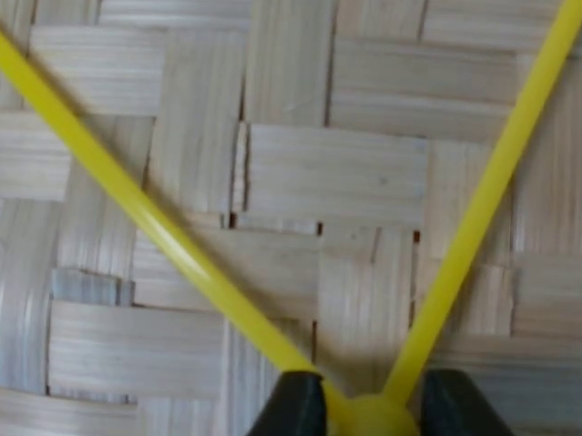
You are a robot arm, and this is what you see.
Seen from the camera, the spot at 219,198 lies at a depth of 0.13 m.
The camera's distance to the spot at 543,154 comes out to 0.12 m.
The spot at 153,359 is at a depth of 0.13 m.
